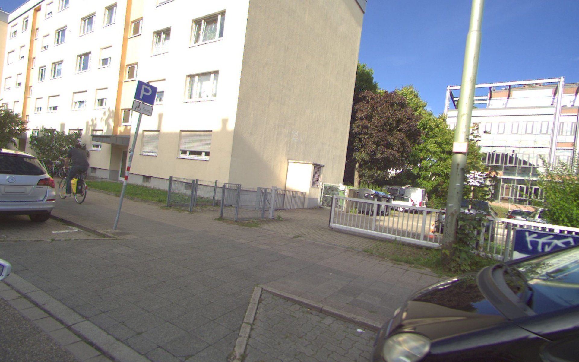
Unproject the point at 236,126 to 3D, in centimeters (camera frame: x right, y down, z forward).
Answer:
(-242, -270, 1325)

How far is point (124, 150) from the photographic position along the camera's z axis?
19502mm

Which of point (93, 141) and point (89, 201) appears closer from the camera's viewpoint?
point (89, 201)

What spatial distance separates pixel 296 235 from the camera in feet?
27.6

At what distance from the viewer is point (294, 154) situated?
17370 mm

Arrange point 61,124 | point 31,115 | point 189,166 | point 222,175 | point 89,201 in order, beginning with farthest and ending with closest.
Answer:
point 31,115, point 61,124, point 189,166, point 222,175, point 89,201

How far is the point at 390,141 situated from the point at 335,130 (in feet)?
15.2

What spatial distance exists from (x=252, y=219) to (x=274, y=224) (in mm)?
823

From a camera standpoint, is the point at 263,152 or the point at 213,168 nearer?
the point at 213,168

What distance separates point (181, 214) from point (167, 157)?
7302 millimetres

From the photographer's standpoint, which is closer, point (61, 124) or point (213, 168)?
point (213, 168)

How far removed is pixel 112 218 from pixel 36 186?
206cm

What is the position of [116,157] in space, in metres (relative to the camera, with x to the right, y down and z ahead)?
(-11.40, -1.96, 19.47)

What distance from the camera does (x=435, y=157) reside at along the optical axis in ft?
107

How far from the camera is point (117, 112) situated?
63.2ft

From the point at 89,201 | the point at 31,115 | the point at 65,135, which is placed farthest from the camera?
the point at 31,115

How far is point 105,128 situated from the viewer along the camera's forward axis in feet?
64.9

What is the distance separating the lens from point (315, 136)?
19.1 m

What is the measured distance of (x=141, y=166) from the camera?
1715cm

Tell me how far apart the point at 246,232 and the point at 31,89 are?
34410 mm

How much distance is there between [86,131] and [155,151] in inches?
340

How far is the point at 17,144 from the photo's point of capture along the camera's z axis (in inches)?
1162

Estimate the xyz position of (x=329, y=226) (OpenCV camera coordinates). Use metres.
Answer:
(1.39, 1.28, 10.57)
